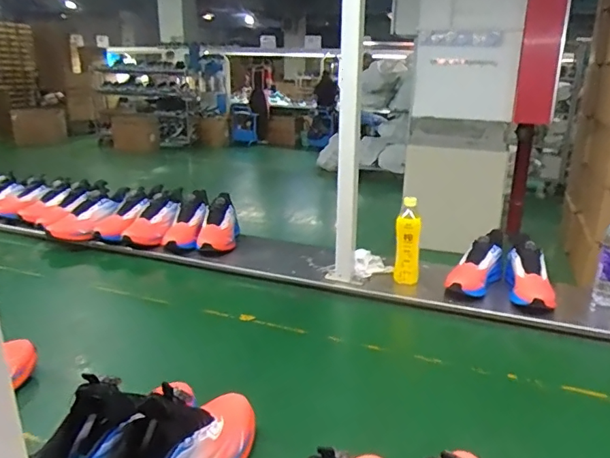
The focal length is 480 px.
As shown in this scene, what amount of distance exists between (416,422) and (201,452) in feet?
1.186

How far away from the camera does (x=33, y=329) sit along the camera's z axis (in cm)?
113.9

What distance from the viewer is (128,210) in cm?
151.1

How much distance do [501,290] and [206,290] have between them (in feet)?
2.553

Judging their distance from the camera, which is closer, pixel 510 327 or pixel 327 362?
pixel 327 362

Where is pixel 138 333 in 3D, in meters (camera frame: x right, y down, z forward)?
(-0.374, 0.236, 1.124)

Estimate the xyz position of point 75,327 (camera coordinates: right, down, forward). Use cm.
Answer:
(-51.7, 22.4, 114.1)

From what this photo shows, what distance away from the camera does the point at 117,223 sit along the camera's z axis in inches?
59.52

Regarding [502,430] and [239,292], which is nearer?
[502,430]

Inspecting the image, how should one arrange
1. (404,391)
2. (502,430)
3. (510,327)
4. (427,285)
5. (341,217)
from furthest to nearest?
(427,285)
(341,217)
(510,327)
(404,391)
(502,430)

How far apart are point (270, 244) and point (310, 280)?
30.6cm

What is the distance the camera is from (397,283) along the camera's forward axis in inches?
47.54

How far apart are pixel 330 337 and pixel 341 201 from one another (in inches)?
13.09

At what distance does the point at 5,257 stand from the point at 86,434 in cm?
124.7

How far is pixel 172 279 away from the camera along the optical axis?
4.560 feet

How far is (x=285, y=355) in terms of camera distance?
0.983 m

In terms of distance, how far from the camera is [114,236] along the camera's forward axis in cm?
148.2

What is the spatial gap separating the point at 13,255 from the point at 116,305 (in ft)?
2.407

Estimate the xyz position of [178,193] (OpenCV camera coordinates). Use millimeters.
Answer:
(-397, -113, 1565)

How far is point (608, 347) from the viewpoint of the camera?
986 millimetres

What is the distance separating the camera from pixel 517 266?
3.650ft

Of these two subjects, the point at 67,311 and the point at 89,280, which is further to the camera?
the point at 89,280

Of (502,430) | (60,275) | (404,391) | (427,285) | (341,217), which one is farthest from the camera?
(60,275)
